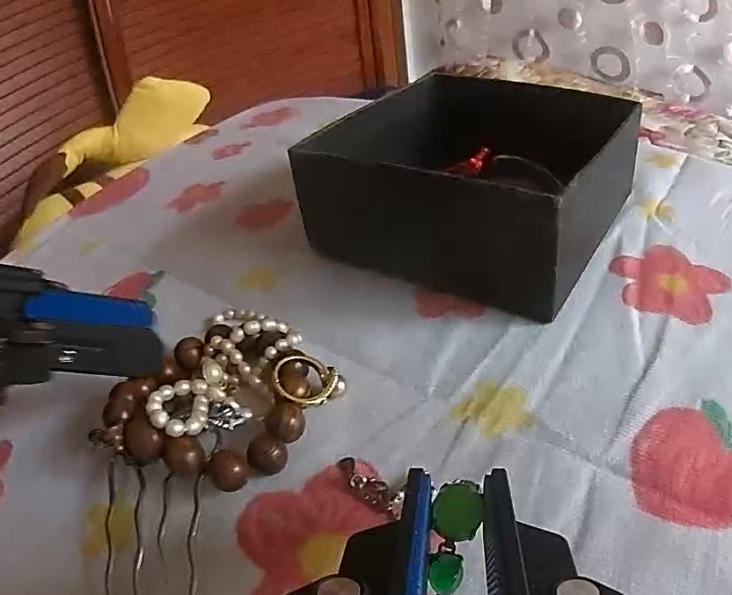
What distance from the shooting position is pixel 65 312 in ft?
0.664

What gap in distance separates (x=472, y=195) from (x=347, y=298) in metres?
0.076

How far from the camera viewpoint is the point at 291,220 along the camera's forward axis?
0.307 metres

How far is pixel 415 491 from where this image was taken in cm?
10.8

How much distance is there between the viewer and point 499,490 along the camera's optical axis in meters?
0.104

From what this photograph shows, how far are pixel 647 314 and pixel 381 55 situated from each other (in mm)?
1373

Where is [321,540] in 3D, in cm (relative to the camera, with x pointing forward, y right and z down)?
(14.7, -1.5, 7.0)

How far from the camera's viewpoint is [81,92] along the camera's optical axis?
0.812 m

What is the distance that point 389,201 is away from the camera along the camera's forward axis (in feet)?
0.710

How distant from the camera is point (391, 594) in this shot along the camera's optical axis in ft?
0.256

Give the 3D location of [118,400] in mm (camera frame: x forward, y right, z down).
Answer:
(173, -87, 33)

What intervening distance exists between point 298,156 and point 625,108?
0.162m

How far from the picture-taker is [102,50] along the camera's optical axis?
2.566ft

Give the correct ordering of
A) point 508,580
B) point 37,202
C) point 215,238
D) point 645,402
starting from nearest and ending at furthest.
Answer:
point 508,580
point 645,402
point 215,238
point 37,202

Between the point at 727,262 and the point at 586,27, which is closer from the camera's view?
the point at 727,262

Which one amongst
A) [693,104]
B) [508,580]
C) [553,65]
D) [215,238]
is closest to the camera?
[508,580]

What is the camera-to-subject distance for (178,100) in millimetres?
704

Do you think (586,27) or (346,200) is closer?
(346,200)

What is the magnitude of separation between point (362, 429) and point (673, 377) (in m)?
0.112

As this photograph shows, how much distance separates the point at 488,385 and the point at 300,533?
81mm

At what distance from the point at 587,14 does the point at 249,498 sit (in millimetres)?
2122

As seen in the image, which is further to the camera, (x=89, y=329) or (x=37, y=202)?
(x=37, y=202)

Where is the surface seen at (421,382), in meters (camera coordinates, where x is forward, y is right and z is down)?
(0.191, 0.020, 0.030)
